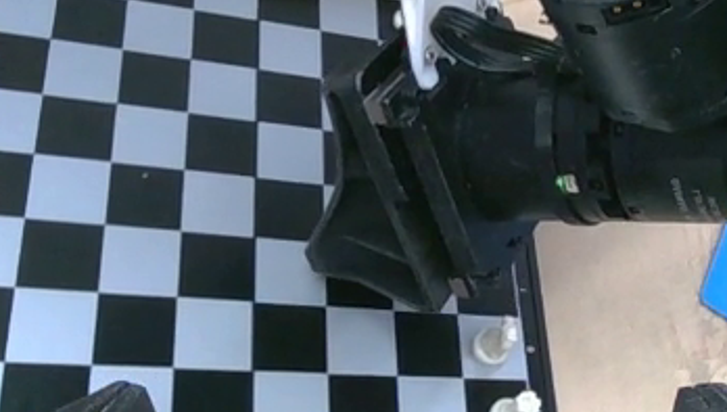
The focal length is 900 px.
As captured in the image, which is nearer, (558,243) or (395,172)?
(395,172)

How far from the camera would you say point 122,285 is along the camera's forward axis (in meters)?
0.39

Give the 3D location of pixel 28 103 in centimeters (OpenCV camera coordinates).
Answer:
(-14.6, -4.5, 41.9)

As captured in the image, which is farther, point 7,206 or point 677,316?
point 677,316

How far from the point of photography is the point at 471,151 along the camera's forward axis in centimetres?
30.4

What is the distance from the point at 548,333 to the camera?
0.43m

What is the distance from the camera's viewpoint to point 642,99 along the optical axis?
23.2 centimetres

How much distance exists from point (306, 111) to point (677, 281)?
225mm

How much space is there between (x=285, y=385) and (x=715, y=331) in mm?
247

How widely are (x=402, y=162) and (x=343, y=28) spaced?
0.639 ft

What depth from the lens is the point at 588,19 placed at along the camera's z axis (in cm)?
21.3

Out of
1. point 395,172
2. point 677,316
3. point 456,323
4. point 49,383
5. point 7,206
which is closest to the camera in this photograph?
point 395,172

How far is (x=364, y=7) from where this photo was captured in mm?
502

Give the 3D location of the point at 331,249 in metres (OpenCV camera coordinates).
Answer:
(-0.012, 0.019, 0.383)

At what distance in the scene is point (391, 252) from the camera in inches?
13.90

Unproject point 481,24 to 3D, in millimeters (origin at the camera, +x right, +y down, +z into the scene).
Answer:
(40, -60, 299)

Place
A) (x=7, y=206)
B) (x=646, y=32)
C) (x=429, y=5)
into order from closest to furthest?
(x=646, y=32), (x=429, y=5), (x=7, y=206)

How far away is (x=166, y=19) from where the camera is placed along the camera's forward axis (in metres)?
0.46

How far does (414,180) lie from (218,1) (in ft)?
0.68

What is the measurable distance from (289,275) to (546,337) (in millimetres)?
128

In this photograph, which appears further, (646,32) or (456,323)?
(456,323)

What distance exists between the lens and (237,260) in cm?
40.8

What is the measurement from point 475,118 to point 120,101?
198 mm
